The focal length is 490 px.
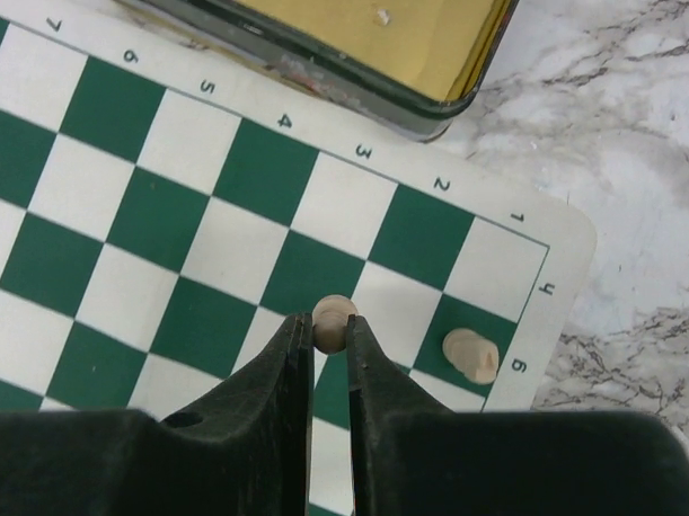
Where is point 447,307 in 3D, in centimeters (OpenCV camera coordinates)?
(4.6, 2.2, 22.0)

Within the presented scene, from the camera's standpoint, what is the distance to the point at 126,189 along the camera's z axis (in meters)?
0.22

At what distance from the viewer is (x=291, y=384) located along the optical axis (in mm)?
94

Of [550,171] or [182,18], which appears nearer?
[182,18]

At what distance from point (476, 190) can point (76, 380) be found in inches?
7.77

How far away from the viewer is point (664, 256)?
0.22 meters

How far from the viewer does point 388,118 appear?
0.20 meters

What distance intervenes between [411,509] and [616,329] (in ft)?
0.74

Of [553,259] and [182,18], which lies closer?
[182,18]

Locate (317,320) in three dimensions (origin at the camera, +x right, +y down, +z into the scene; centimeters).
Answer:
(-0.8, 1.9, 15.2)

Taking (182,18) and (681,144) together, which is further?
(681,144)

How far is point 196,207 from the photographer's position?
0.22 meters

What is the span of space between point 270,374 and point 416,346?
0.439 ft

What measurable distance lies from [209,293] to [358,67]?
11.5 centimetres

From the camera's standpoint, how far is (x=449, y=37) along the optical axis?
21.3 centimetres

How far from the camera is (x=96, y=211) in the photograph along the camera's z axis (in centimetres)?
21.6

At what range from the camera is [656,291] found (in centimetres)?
22.3

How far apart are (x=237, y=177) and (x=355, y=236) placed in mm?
58

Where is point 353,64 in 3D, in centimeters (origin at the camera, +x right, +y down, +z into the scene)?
(0.3, -6.6, 16.7)

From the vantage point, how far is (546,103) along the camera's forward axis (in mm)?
221
